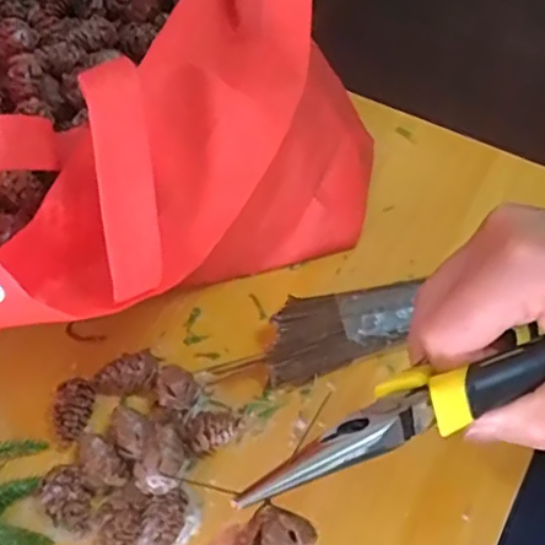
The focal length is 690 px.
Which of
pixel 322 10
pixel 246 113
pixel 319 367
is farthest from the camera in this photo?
pixel 322 10

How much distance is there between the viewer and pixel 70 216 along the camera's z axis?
1.030ft

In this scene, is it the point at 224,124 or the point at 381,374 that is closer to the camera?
the point at 224,124

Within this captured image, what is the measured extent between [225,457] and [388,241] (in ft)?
0.579

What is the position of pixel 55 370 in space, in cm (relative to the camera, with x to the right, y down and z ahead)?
(-12.9, 5.8, 41.9)

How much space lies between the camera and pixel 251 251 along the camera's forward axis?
16.69 inches

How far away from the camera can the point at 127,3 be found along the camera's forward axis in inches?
18.30

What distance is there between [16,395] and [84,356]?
4.5 centimetres

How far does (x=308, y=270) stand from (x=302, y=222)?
3.9 cm

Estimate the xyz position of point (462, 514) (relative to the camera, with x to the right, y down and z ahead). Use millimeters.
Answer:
(97, 123, 360)

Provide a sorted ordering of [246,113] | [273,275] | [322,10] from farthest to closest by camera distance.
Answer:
1. [322,10]
2. [273,275]
3. [246,113]

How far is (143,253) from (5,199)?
0.355ft

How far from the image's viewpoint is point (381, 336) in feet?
1.297

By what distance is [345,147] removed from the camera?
1.414 feet

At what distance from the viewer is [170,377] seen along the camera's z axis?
1.268 feet

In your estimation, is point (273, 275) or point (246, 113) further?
point (273, 275)

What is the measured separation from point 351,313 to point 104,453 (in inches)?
6.06

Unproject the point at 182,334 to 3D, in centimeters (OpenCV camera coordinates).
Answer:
(-5.5, 3.7, 42.5)

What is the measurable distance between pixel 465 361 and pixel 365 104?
33.1 cm

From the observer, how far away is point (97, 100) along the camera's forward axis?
0.270m

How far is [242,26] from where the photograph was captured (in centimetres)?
38.0

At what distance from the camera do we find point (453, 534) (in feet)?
1.173
